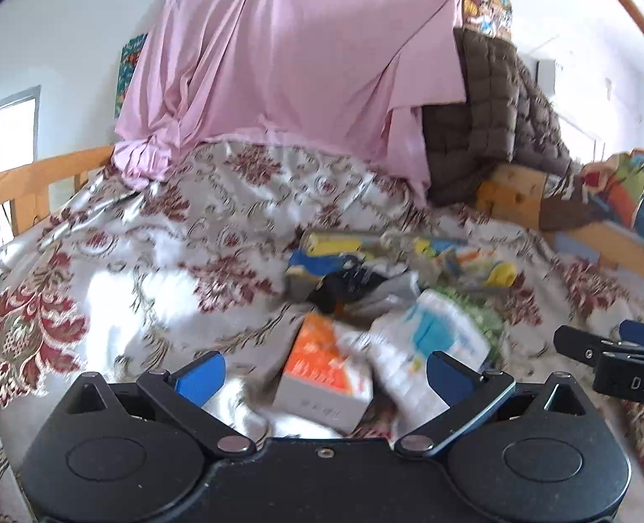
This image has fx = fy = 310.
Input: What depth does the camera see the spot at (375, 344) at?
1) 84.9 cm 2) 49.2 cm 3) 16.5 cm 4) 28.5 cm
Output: 4
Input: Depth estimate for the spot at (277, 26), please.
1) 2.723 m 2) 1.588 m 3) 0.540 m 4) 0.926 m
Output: 4
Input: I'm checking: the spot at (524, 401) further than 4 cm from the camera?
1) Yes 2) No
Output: 1
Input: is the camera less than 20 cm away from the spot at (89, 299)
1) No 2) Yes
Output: 1
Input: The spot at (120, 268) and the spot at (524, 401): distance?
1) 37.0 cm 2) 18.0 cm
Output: 1
